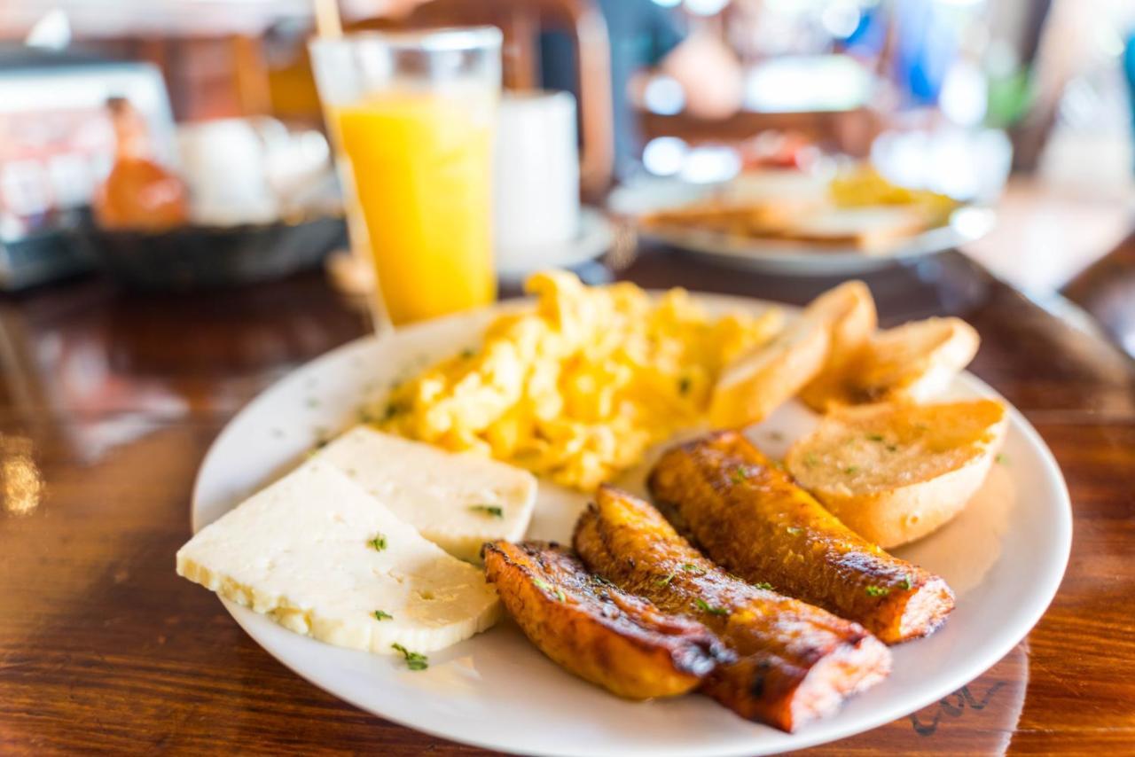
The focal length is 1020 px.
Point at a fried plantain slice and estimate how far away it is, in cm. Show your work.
Pixel: (739, 613)
Opposite edges: (583, 515), (850, 695)
Apparent span = sqrt((850 - 583)^2 + (695 - 515)^2) = 322 px
Actual span ≈ 8.7 cm
Distance from the camera = focal length * actual span / apparent span = 1020 * 8.7 / 322 = 27.6 cm
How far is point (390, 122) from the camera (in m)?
0.477
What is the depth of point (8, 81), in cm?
56.8
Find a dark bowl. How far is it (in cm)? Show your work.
Pixel: (217, 253)
Opposite edges: (101, 262), (347, 242)
Apparent span = sqrt((347 - 101)^2 + (262 - 242)^2) = 247 px
Actual span ≈ 13.4 cm
Distance from the camera = focal length * actual span / apparent span = 1020 * 13.4 / 247 = 55.3 cm
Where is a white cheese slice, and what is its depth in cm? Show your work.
Pixel: (339, 566)
Opposite edges: (205, 528), (497, 614)
Apparent span = sqrt((497 - 205)^2 + (614 - 528)^2) = 304 px
Actual span ≈ 9.2 cm
Distance from the camera = focal length * actual span / apparent span = 1020 * 9.2 / 304 = 30.9 cm
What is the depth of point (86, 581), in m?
0.344
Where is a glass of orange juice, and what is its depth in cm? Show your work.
Pixel: (418, 160)
Opposite edges: (400, 33), (436, 315)
Apparent span = sqrt((436 - 400)^2 + (315 - 33)^2) = 284 px
Actual span ≈ 13.9 cm
Distance from the camera = focal length * actual span / apparent span = 1020 * 13.9 / 284 = 49.9 cm
